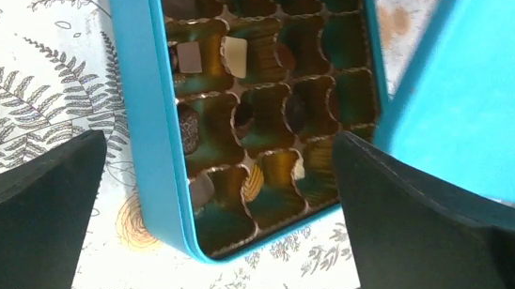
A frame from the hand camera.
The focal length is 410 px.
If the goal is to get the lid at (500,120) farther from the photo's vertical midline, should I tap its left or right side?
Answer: left
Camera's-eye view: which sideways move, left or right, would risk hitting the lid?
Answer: right
